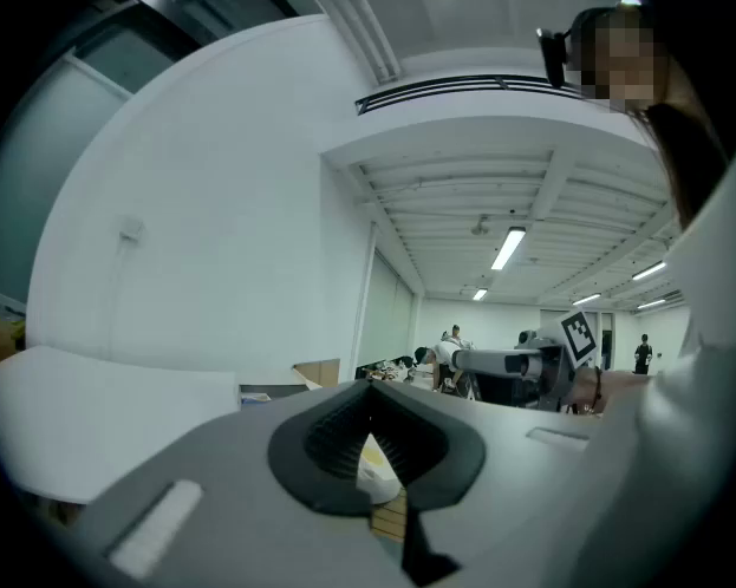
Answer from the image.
Q1. Roughly how far is pixel column 409, row 210 from pixel column 401, row 351 in the actual scene (m)?
A1. 3.6 metres

Q2. Roughly how far is pixel column 527, row 291 from pixel column 366, row 142 in the actual scene (m)?
A2. 5.3 metres

Q3. Roughly how far is pixel column 377, row 232 from pixel column 297, row 359 in the actual scene (m)?
A3. 1.9 metres

Q4. From the camera, how far is pixel column 221, row 399 (m)?
A4. 0.4 metres

Q5. Is pixel column 409, row 210 located more distant from the camera compared to pixel column 527, row 291? True or false?
A5. false

